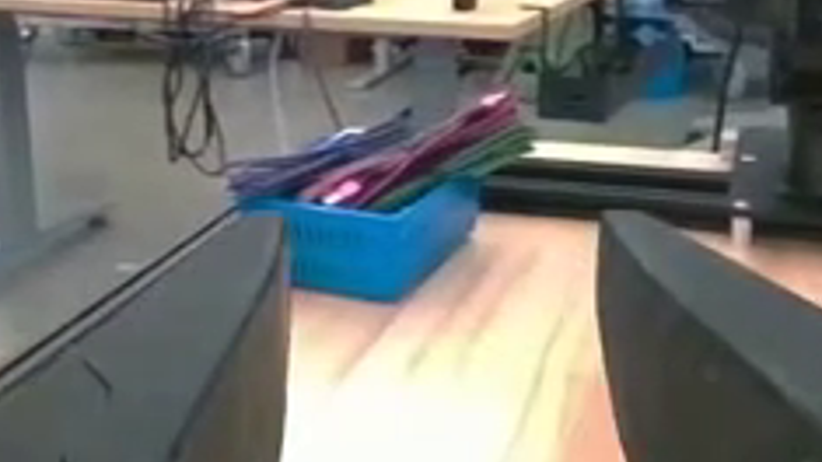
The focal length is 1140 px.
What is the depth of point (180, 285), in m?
0.087
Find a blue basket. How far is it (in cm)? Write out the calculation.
Location: (365, 253)
Endpoints: (361, 210), (370, 298)
Size in the image = √((370 − 361)² + (298 − 210)²) = 88 px
Physical size ≈ 5.3 cm
Distance from the camera = focal length × physical size / size in the image = 1140 × 5.3 / 88 = 68.7 cm
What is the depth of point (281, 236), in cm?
10.5
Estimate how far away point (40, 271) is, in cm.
295.7
